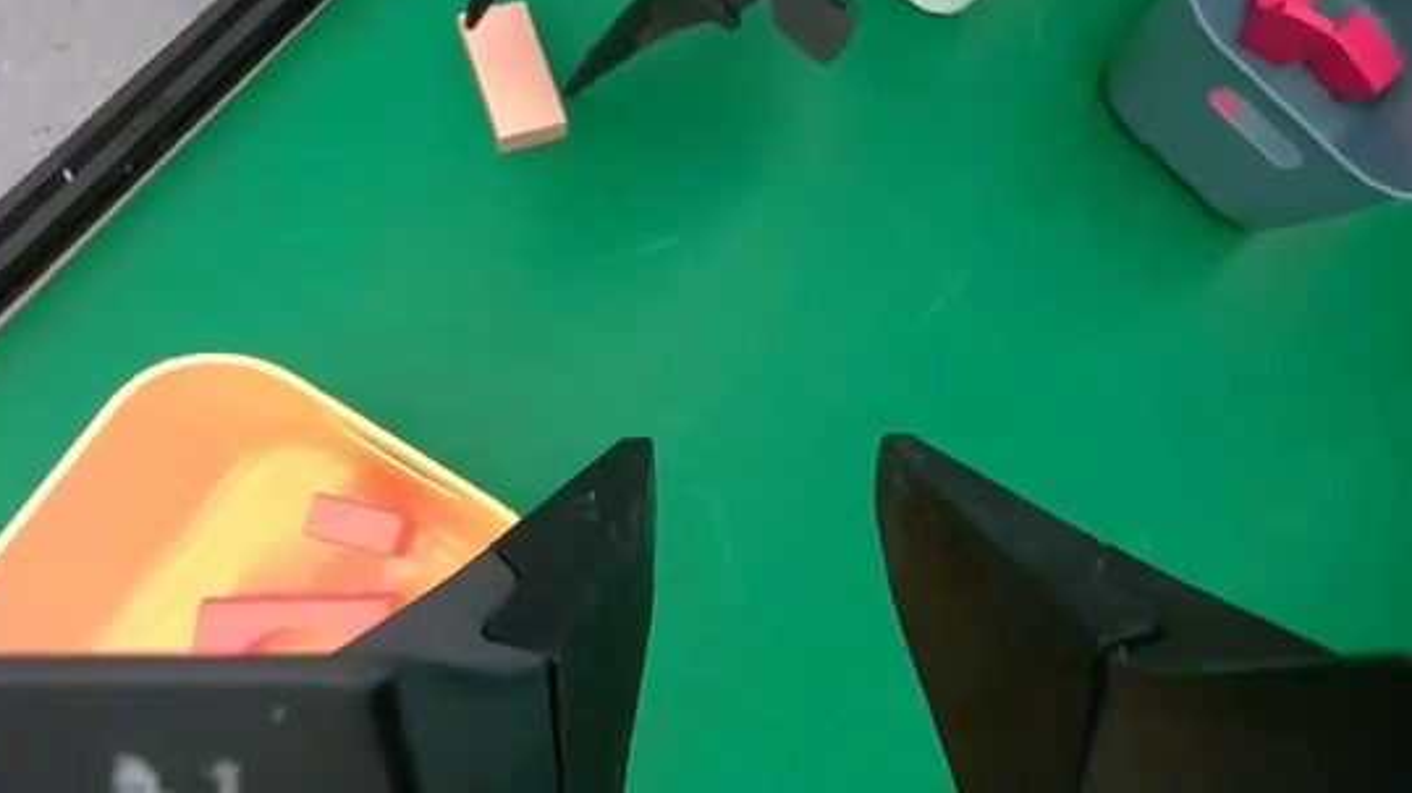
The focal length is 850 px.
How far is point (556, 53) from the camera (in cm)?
37.6
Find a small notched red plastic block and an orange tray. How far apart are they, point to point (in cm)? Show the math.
Small notched red plastic block: at (349, 522), depth ≈ 28.6 cm
Orange tray: at (239, 522), depth ≈ 30.2 cm
Difference in the image plane ≈ 4.6 cm
Depth difference = 30.2 - 28.6 = 1.6 cm
Distance = √(difference in the image plane² + depth difference²) = √(4.6² + 1.6²) = 4.9 cm
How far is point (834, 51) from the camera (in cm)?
30.1
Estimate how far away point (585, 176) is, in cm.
36.6
